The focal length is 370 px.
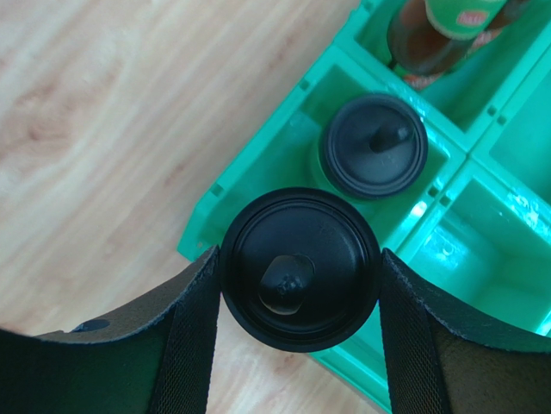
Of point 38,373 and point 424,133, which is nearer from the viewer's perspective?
point 38,373

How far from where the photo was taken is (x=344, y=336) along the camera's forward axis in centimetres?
13.3

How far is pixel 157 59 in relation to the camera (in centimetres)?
32.2

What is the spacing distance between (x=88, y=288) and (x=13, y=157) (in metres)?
0.123

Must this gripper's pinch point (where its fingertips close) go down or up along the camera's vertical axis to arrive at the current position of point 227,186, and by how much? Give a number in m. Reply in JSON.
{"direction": "up", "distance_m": 0.033}

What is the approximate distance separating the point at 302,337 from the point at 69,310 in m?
0.257

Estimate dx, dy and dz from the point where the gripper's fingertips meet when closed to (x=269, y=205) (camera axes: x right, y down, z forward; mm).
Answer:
(-13, -20, -15)

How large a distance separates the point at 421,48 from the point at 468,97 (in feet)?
0.362

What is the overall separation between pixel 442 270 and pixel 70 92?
1.154 feet

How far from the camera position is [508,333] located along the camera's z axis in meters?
0.068

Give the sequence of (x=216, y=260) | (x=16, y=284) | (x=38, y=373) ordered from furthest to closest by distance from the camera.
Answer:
(x=16, y=284) > (x=216, y=260) > (x=38, y=373)

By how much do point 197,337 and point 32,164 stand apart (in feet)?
0.930

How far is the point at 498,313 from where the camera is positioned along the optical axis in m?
0.279

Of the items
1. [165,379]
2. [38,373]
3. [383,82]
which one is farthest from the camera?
[383,82]

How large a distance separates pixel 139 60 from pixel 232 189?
0.161 metres

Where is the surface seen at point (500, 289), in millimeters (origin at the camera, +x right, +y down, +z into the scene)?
(190, 69, 297)

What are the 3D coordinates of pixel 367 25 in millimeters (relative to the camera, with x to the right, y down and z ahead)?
(63, -124, 250)

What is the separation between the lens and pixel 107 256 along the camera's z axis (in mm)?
316

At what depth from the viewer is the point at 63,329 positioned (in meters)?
0.314

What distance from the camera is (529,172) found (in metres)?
0.322

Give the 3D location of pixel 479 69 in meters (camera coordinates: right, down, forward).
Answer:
(0.185, -0.125, 0.323)

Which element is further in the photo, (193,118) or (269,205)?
(193,118)

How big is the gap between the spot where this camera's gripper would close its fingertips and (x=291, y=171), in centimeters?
17.8

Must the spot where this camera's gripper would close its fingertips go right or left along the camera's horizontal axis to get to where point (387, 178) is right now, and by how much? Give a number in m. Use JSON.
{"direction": "right", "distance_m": 0.054}

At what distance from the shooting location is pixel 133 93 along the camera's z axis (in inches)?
12.64

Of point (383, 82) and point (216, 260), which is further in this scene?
point (383, 82)

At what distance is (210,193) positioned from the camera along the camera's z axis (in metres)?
0.242
